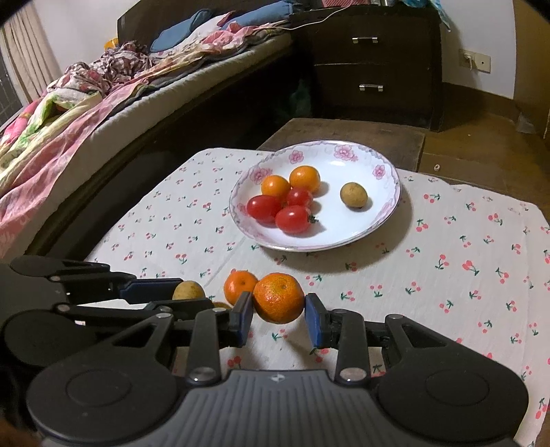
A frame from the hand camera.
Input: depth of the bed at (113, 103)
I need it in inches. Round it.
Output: Approximately 14 inches.
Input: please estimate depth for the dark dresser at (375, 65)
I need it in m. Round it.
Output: Approximately 0.74 meters.
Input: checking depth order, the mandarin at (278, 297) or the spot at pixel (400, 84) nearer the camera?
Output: The mandarin at (278, 297).
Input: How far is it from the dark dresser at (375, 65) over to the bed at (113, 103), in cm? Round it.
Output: Approximately 85 centimeters.
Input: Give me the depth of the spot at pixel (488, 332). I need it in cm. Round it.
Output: Approximately 14 centimeters.
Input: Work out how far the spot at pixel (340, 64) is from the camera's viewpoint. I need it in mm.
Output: Approximately 793 millimeters.
